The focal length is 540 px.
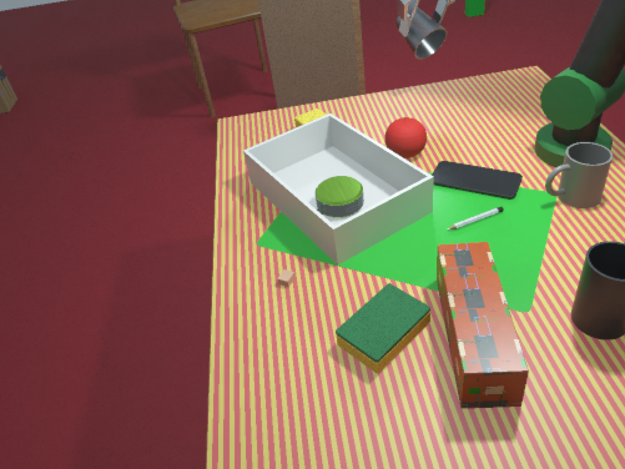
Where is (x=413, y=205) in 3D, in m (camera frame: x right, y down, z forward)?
(0.167, -0.049, 0.891)

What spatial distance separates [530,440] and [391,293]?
0.249 m

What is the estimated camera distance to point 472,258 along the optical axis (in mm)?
737

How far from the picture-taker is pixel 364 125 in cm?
118.1

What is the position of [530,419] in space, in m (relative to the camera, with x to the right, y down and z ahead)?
(0.252, 0.213, 0.633)

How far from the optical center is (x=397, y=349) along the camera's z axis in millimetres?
713

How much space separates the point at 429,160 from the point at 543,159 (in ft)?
0.677

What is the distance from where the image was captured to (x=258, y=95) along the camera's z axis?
287.8 cm

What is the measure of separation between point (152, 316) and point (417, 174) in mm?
1157

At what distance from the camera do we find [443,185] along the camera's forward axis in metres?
0.976

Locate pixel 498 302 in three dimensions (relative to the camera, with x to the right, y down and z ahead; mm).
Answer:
(231, 84, 675)

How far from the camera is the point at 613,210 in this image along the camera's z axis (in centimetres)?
87.9

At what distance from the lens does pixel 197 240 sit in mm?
2025

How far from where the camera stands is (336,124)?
1.071 meters

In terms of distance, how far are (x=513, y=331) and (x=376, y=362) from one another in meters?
0.170

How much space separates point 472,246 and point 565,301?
5.90 inches

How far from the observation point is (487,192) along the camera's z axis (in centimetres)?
94.2
